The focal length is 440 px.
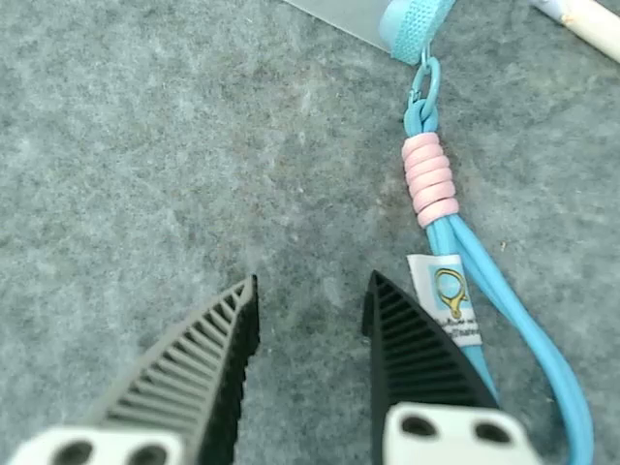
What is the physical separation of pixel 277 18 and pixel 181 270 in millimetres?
107

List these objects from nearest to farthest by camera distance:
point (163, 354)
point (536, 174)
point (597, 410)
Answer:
point (163, 354)
point (597, 410)
point (536, 174)

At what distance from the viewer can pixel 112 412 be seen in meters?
0.080

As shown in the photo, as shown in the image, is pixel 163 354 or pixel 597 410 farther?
pixel 597 410

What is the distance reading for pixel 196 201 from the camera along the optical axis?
0.155 meters

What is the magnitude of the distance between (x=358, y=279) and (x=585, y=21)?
13.9 cm

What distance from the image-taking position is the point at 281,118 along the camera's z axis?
16.4 cm

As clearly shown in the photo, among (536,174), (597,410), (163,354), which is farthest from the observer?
(536,174)

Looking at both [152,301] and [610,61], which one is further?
[610,61]

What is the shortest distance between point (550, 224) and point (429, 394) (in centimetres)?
9.5

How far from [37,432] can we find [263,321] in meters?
0.077

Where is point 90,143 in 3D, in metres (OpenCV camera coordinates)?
(-0.079, -0.033, 0.160)

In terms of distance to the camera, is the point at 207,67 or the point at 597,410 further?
the point at 207,67

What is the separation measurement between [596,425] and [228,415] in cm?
11.8

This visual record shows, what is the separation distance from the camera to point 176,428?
0.076m

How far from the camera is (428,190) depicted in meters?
0.150

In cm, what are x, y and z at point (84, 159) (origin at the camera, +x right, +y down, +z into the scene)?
(-8.1, -2.7, 15.8)

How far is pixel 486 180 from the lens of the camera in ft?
0.520

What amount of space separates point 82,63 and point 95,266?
0.265 feet

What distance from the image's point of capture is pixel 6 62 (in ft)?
0.554

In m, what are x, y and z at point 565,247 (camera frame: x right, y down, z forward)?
(0.089, 0.005, 0.152)

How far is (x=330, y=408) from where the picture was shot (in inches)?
5.38

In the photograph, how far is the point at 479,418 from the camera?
78 millimetres
